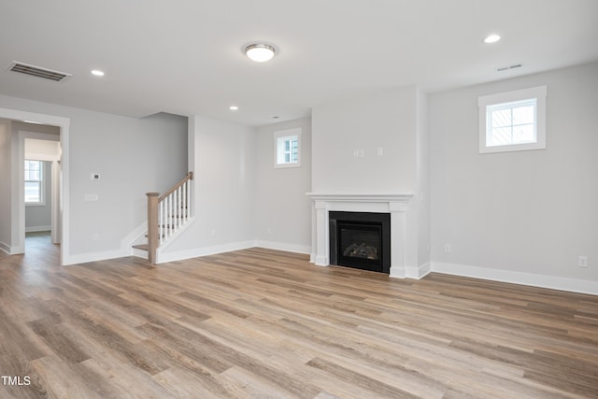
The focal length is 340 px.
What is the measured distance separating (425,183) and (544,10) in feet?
8.37

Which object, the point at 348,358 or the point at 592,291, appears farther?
the point at 592,291

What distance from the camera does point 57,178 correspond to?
28.8 feet

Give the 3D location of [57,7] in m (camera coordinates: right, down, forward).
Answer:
(-1.91, -1.51, 2.69)

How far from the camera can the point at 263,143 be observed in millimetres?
7430

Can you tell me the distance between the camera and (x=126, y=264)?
5.59 metres

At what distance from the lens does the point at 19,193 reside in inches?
266

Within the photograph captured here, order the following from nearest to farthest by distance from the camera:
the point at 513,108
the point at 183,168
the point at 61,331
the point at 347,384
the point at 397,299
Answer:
the point at 347,384, the point at 61,331, the point at 397,299, the point at 513,108, the point at 183,168

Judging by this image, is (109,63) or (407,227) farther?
(407,227)

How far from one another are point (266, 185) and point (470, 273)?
4.26m

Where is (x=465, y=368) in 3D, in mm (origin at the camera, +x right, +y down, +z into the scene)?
(1101, 1116, 2246)

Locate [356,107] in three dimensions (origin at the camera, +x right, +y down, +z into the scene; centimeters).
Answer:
(89, -141, 526)

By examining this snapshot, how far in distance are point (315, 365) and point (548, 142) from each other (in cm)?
392

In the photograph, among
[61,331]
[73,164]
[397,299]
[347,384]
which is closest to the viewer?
[347,384]

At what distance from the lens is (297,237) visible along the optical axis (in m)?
6.83

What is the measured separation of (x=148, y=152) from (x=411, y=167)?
5.03 metres

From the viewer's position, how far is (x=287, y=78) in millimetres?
4344

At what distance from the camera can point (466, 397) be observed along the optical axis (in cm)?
193

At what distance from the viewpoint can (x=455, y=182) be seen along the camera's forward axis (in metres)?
4.85

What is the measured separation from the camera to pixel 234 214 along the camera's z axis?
7.08 meters

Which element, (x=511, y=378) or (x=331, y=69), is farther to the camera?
(x=331, y=69)

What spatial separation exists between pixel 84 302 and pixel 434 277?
4.27 m

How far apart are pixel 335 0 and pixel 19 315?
400 cm
